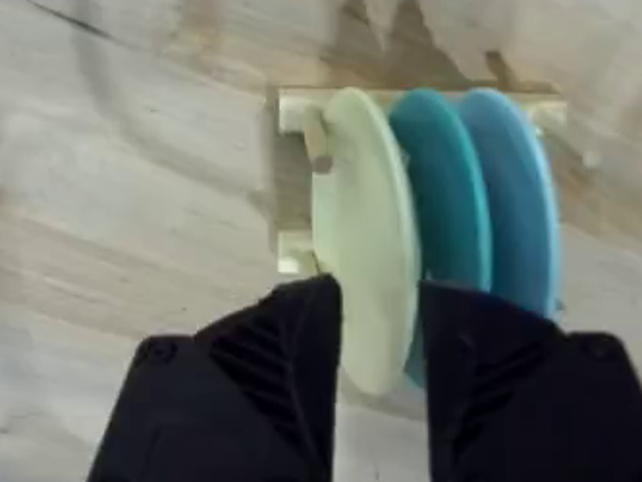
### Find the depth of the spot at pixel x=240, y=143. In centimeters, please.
Somewhere near 31.3cm.

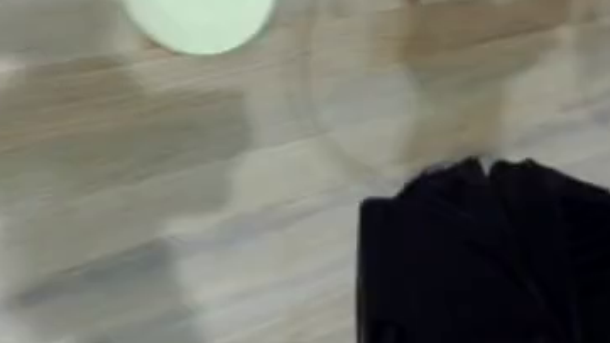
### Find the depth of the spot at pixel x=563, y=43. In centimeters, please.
Somewhere near 61.4cm.

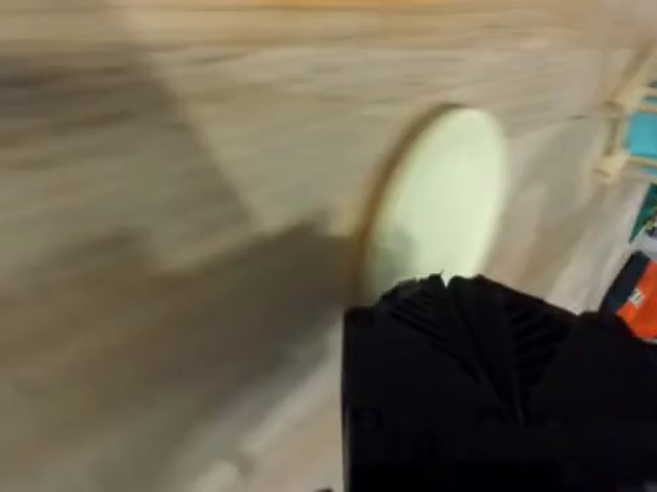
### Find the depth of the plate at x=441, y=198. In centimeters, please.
Somewhere near 20.3cm.

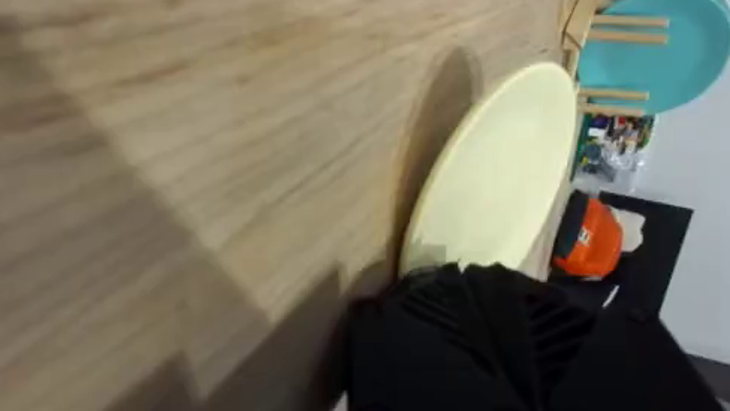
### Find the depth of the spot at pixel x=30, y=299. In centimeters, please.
Somewhere near 6.4cm.

